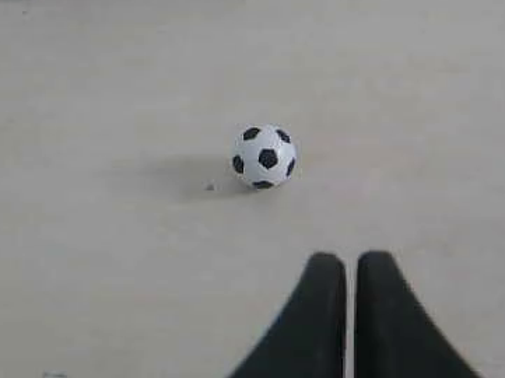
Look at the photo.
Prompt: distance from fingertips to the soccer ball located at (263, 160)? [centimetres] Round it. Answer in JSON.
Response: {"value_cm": 26}

